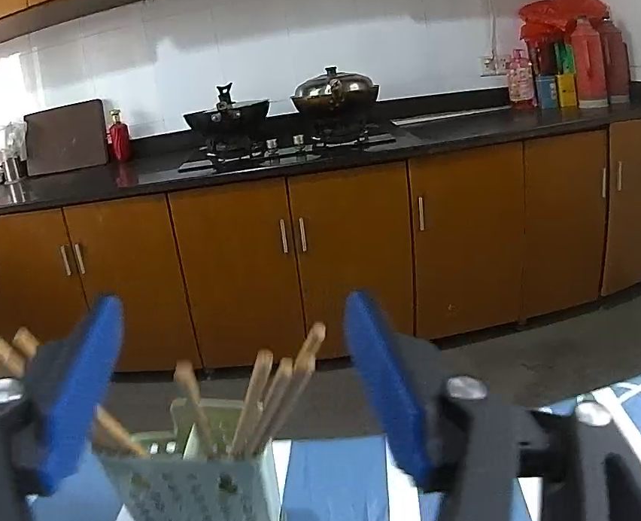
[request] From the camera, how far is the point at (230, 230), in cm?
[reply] 141.1 cm
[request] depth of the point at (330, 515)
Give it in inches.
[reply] 15.4 in
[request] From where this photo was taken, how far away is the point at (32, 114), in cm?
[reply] 169.3 cm
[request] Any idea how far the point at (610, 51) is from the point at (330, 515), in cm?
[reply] 189.5 cm
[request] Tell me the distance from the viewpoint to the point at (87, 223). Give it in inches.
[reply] 53.9 in
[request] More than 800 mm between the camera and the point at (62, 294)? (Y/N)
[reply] Y
